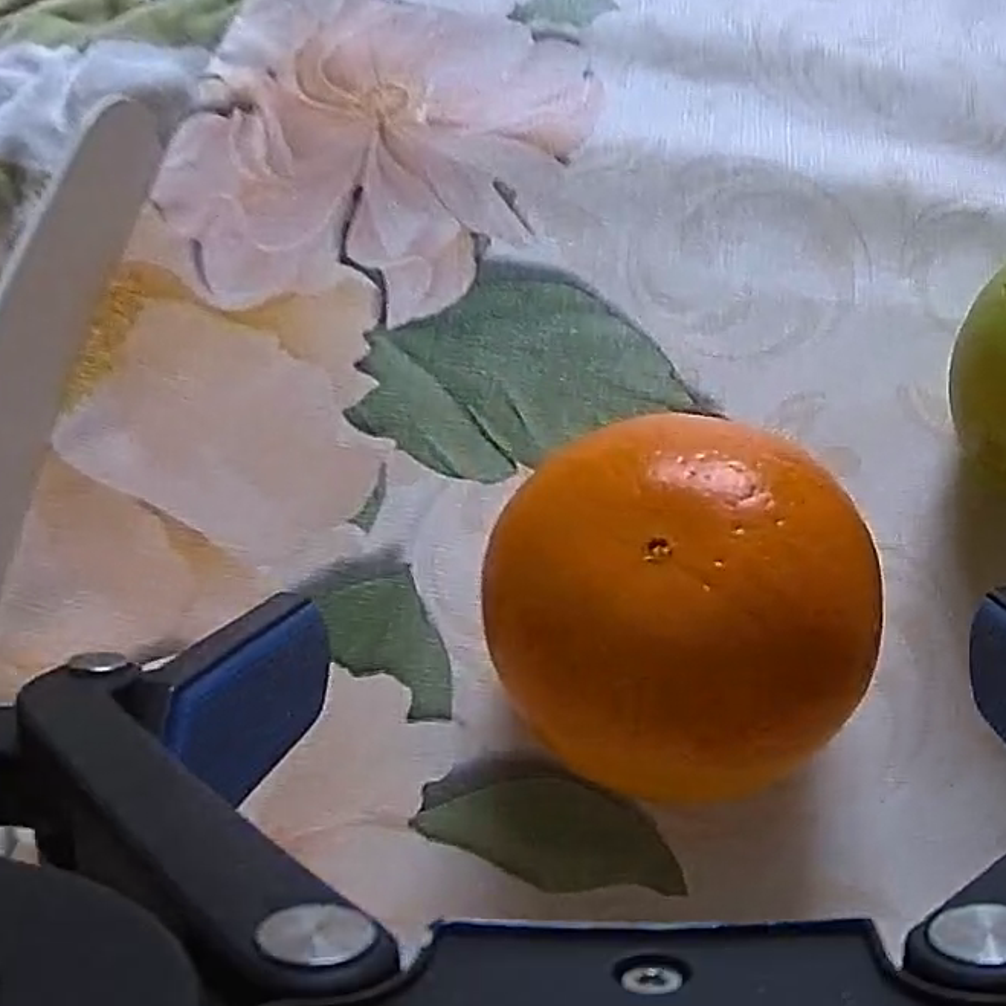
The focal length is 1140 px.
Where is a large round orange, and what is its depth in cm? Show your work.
Position in the image: (681, 580)
Endpoints: (483, 608), (881, 608)
Span in pixels = 881 − 483 = 398 px
Real span ≈ 5.6 cm
Distance from the camera = focal length × real span / span in pixels = 1140 × 5.6 / 398 = 16.0 cm
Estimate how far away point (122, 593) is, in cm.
18.2
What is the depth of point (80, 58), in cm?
49.5
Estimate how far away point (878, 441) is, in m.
0.21
